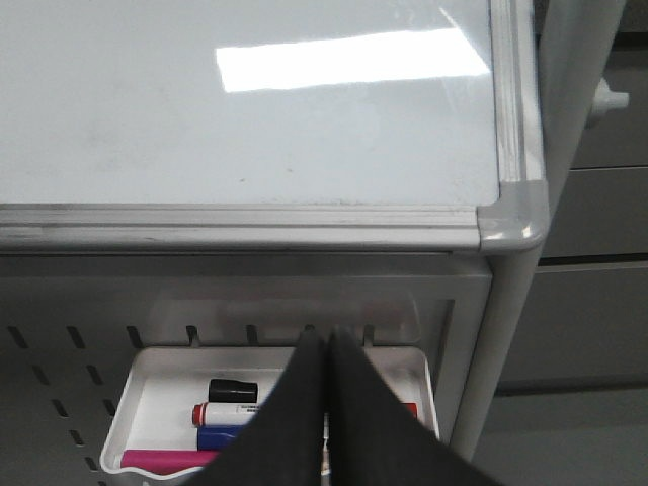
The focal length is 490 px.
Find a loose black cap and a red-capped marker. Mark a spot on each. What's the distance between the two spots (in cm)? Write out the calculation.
Loose black cap: pixel (232, 389), depth ≈ 33.8 cm
Red-capped marker: pixel (229, 413), depth ≈ 32.6 cm
Offset in the image plane ≈ 1.2 cm
Depth offset = 33.8 - 32.6 = 1.2 cm
Total distance = √(offset in the image plane² + depth offset²) = √(1.2² + 1.2²) = 1.7 cm
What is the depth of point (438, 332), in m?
0.326
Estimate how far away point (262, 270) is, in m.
0.279
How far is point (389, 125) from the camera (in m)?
0.233
